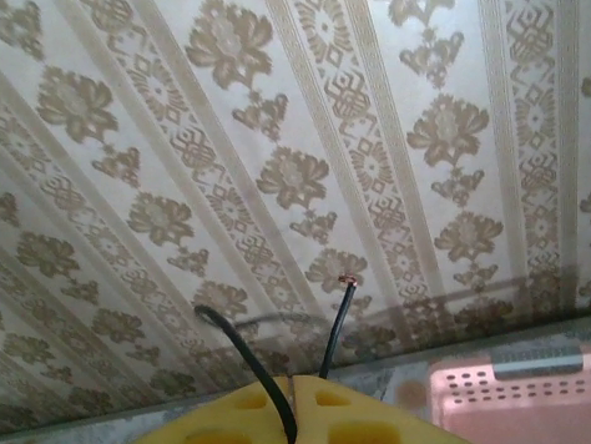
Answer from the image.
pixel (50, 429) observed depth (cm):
73.8
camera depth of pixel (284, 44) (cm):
36.4
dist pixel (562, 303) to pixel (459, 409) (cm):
18.0
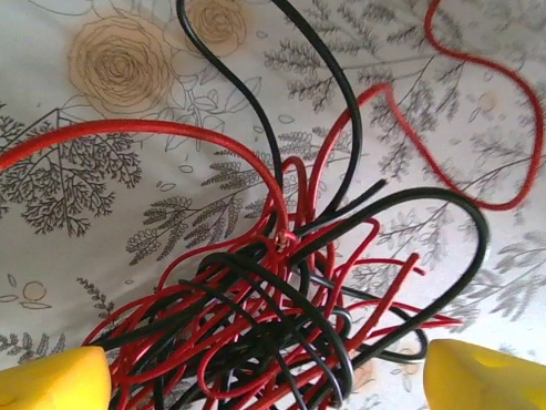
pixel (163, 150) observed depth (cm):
16.9
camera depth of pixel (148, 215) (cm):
16.7
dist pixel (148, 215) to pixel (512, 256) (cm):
17.9
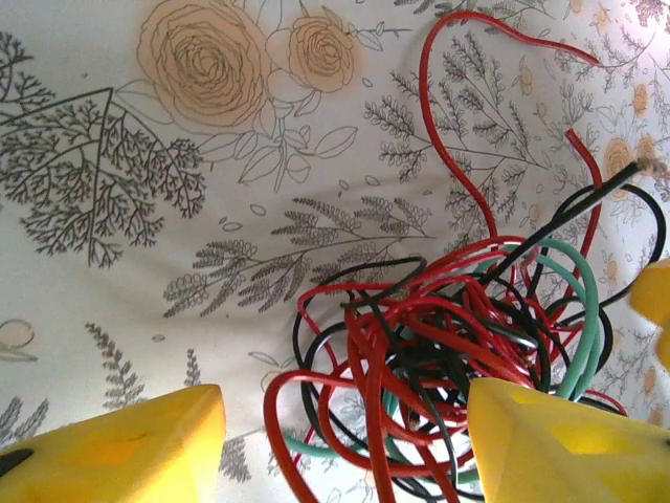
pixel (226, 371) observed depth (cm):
13.0
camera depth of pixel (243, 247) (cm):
13.1
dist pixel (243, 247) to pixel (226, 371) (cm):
4.0
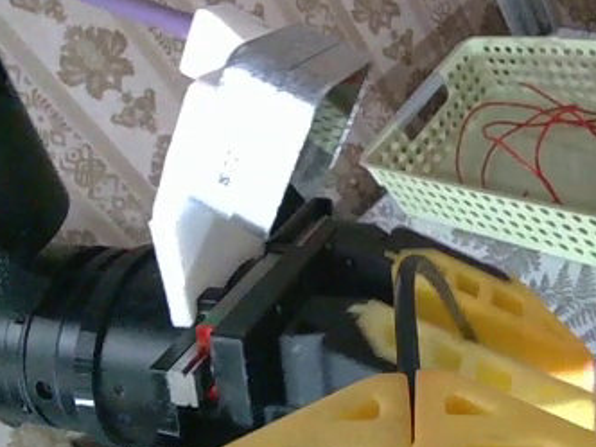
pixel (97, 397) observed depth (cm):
20.8
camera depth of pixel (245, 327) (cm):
16.8
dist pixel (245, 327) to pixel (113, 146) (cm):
56.4
